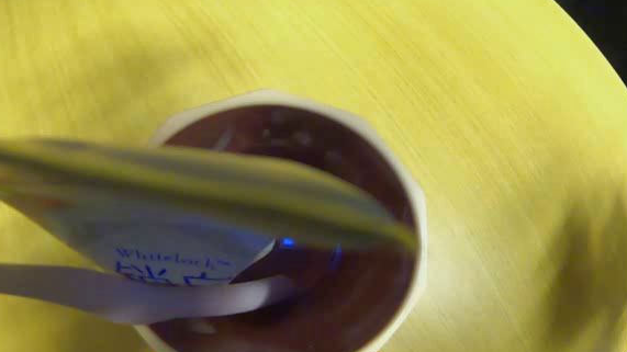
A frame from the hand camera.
what's the real distance pixel <111, 342> to the pale cup at <377, 149>
Tell me briefly.
20.8 cm
does the camera sit more than 10 cm from the pale cup at <377, 149>
nope
How far is pixel <507, 55> from me, looking through this camera? Answer in a sentence.
That's 27.9 cm.
For pixel <457, 339> and pixel <360, 132>, whose distance to the camera is larger? Tell me briefly.
pixel <457, 339>
what is distance of pixel <57, 49> to the camera
Tell me briefly.
About 20.9 cm from the camera.
Which lies at a shorter distance from the camera: pixel <77, 114> or pixel <111, 342>? Answer in a sentence.
Pixel <111, 342> is closest.
